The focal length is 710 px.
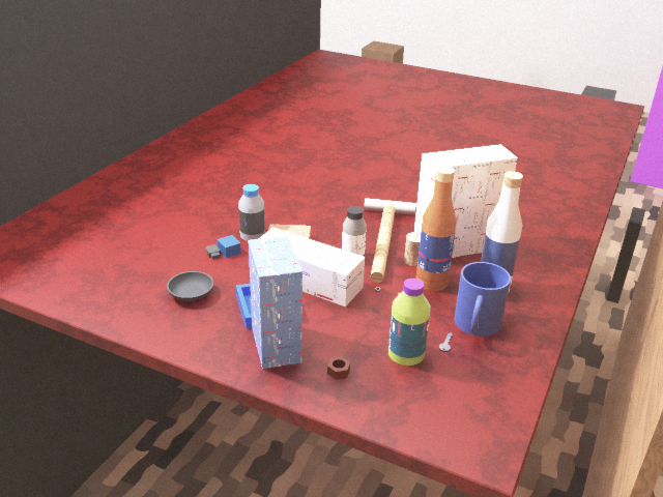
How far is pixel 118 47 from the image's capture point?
1625 millimetres

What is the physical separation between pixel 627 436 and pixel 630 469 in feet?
0.645

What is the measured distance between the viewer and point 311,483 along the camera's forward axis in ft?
6.426

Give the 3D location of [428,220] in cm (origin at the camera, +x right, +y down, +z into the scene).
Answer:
(16.8, -4.9, 123.2)

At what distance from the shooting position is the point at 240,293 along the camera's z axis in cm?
123.8

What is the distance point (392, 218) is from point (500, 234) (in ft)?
1.010

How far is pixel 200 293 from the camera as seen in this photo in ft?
4.154

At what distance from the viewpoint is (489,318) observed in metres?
1.171

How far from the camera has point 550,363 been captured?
113.6 cm

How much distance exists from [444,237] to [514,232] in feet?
0.386

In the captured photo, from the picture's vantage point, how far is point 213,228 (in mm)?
1466

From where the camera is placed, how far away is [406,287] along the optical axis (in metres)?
1.068

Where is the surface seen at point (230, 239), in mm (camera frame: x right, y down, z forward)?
(-197, -17, 1384)

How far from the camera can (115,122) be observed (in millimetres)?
1681

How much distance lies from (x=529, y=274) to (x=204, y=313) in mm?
613

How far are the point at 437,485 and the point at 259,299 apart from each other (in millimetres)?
1159

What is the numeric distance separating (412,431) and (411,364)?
14.0cm

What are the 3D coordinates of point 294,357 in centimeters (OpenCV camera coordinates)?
(-5.8, 17.1, 111.3)

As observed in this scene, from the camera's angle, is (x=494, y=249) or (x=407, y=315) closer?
(x=407, y=315)

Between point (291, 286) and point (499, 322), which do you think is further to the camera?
point (499, 322)
